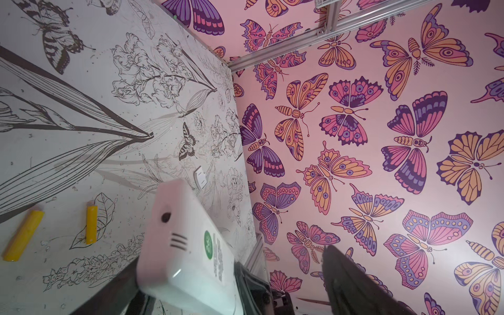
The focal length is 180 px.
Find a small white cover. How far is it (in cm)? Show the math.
Pixel: (200, 177)
Edges: (196, 168), (204, 187)
Size in the image = sqrt((204 - 196)^2 + (187 - 168)^2) = 21 px
Actual size: about 5.2 cm
Distance = focal length * actual size / size in the image = 180 * 5.2 / 21 = 44.6 cm
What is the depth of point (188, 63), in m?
0.479
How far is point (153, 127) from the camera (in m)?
0.345
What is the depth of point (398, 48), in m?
0.591
